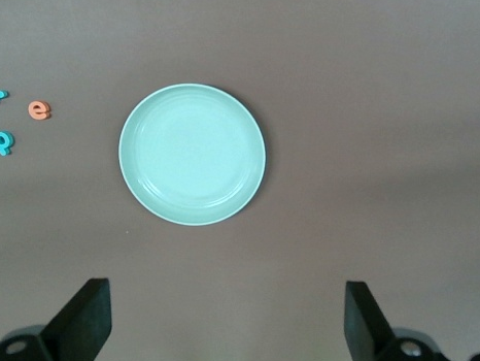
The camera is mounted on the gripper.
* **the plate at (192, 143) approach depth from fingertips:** 399 mm.
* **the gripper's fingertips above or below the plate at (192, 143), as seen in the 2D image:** Below.
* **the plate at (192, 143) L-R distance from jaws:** Left 78 mm.
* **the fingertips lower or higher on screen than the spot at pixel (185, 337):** Higher.
